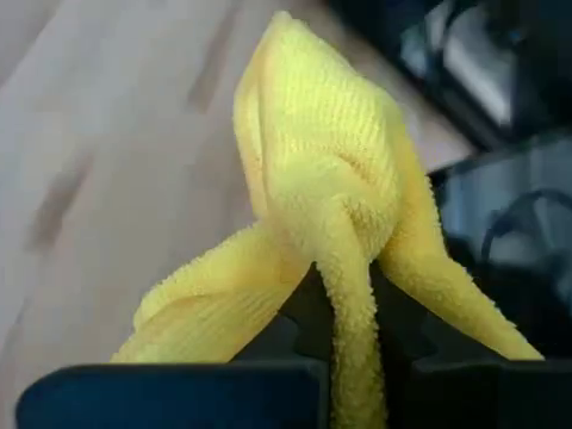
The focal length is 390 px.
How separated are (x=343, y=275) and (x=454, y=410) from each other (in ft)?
0.141

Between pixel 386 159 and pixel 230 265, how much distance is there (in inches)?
2.22

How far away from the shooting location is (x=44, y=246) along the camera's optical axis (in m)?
0.159

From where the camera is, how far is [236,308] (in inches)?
4.16

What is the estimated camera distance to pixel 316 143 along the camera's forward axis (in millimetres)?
120

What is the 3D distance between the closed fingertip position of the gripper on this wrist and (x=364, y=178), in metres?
0.030

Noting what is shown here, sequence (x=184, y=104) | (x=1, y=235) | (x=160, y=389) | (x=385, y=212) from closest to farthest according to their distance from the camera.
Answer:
(x=160, y=389) → (x=385, y=212) → (x=1, y=235) → (x=184, y=104)

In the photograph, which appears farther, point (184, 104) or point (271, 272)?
point (184, 104)

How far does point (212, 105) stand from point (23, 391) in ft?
0.538

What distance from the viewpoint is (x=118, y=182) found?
185mm

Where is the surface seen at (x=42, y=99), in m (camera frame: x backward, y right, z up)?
(-0.174, -0.106, 0.050)

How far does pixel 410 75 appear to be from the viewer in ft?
1.334

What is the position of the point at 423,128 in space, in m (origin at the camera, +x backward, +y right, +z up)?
(-0.398, 0.145, 0.090)

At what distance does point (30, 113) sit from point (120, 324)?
0.320ft

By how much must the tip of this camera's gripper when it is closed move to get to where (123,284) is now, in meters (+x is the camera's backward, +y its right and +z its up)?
(-0.065, -0.088, -0.012)

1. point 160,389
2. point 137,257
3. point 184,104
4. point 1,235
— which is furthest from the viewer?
point 184,104

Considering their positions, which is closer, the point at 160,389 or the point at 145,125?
the point at 160,389

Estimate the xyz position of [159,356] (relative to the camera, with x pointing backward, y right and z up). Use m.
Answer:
(-0.100, -0.032, -0.036)

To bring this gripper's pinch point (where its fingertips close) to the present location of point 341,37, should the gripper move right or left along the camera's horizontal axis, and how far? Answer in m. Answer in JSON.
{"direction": "right", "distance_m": 0.033}

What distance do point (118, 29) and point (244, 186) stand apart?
0.345 ft

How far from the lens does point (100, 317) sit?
6.47 inches

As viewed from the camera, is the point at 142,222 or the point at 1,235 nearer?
the point at 1,235

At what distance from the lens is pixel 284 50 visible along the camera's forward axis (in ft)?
0.444

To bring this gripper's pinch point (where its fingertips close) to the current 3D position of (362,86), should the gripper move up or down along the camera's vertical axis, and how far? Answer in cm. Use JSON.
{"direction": "up", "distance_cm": 6.1}

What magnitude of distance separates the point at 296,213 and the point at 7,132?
13.2 cm

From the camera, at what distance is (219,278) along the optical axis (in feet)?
0.383

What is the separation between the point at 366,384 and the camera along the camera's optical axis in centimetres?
7.3
